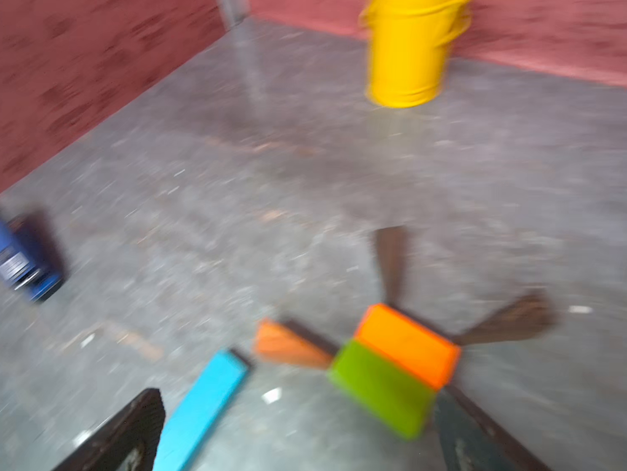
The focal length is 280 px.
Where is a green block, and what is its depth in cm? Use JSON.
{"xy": [387, 391], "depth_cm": 18.3}
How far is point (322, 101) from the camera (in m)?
0.41
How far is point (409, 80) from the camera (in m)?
0.34
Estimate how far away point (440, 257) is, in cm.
25.5
